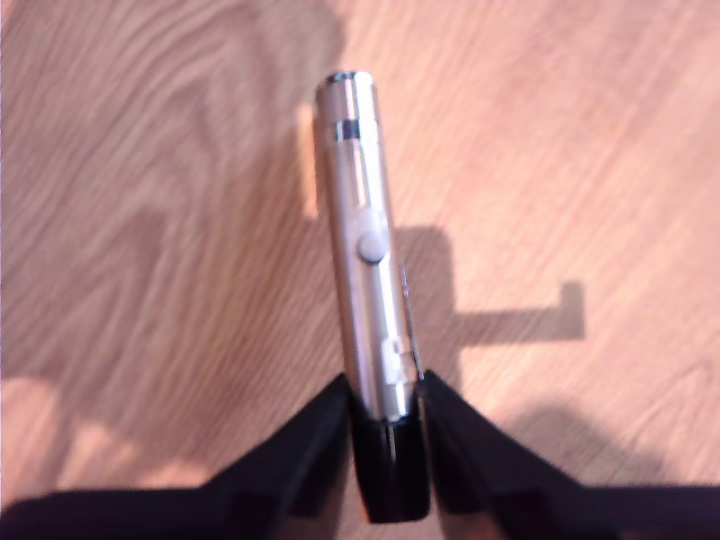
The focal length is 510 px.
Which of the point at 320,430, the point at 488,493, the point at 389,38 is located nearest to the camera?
the point at 488,493

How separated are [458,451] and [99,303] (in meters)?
0.12

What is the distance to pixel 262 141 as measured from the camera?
0.15 m

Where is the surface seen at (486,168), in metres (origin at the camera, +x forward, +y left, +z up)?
(0.152, -0.034, 0.033)

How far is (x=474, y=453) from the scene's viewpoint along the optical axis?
0.289 ft

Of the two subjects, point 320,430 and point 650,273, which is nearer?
point 320,430

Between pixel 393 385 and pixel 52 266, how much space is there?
10.8 centimetres

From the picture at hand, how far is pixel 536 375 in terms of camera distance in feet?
0.53

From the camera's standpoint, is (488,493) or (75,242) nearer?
(488,493)

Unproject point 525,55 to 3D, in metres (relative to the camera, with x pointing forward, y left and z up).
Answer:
(0.148, -0.044, 0.065)

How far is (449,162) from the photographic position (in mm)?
151

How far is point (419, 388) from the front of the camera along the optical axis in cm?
11.6

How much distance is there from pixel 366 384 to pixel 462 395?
0.06 m

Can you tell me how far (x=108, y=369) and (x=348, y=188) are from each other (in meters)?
0.09

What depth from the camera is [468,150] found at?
151mm

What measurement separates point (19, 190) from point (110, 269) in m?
0.03

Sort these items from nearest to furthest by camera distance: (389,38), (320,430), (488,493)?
(488,493), (320,430), (389,38)

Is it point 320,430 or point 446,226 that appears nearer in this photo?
point 320,430

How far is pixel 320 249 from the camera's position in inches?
5.99

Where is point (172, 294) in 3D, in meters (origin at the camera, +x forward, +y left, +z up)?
(0.152, 0.059, -0.004)

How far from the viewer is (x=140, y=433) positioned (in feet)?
0.51

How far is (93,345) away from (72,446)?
0.03 meters

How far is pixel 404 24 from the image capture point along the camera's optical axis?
0.14m
